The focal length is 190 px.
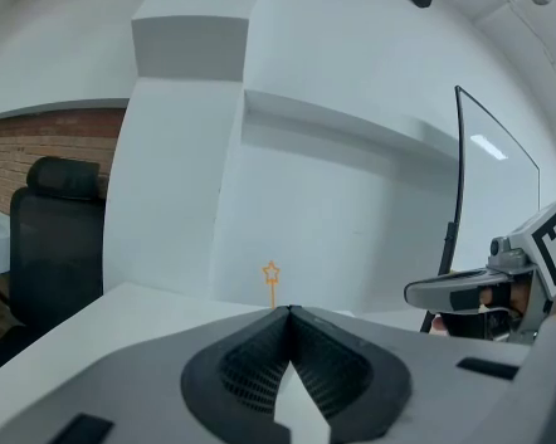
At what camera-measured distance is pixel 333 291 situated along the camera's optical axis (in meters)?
0.818

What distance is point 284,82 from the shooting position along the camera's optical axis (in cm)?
57.0

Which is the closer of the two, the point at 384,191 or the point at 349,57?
the point at 349,57

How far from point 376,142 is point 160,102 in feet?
2.938

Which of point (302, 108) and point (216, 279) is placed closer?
point (302, 108)

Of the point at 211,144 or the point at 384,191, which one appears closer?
the point at 211,144

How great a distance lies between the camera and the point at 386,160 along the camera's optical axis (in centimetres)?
79.7

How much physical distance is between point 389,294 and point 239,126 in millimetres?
1035

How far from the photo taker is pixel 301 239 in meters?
0.783

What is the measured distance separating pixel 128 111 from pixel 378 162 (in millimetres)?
1029

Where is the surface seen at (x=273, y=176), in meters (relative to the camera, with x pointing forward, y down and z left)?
(0.750, -0.183, 0.018)

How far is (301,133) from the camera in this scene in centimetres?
74.7

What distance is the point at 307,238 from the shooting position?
785mm

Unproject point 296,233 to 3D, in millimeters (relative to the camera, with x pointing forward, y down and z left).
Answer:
(778, 47, -75)

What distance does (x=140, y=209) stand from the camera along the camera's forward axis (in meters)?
0.529

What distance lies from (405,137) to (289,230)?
0.628 metres

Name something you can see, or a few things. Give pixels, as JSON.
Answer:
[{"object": "black office chair", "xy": [55, 249]}, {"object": "star stick", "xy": [271, 272]}]

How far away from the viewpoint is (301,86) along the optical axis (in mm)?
576
